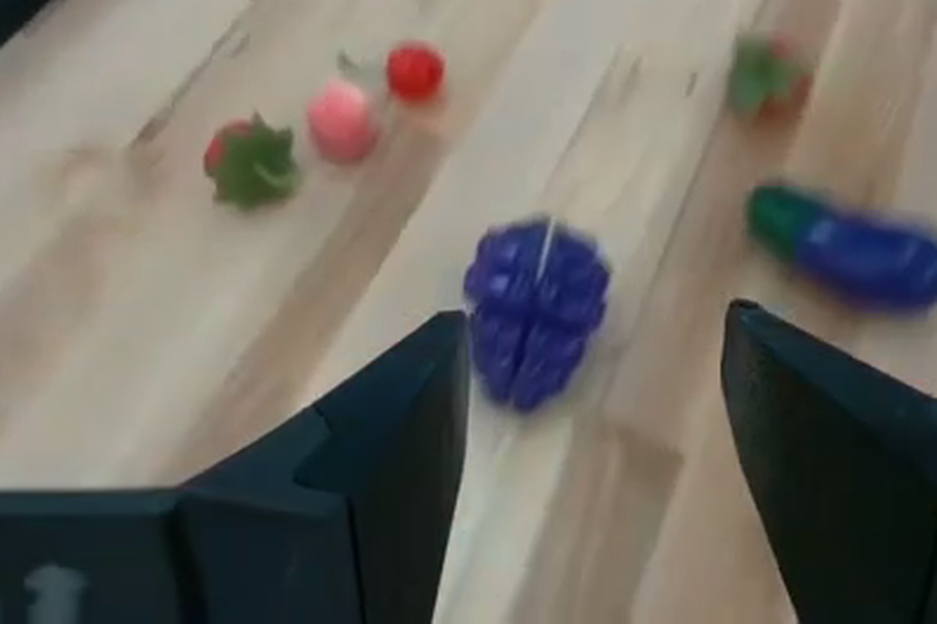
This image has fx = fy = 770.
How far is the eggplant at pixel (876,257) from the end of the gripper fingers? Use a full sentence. The eggplant at pixel (876,257) is located 0.192 m from the end effector's fingertips.
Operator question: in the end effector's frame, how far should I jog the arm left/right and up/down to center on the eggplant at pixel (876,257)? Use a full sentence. The sideways and vertical offset from the gripper's axis to the eggplant at pixel (876,257) is 0.113 m to the right and 0.051 m down.
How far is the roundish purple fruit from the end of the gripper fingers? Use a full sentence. The roundish purple fruit is located 0.137 m from the end effector's fingertips.
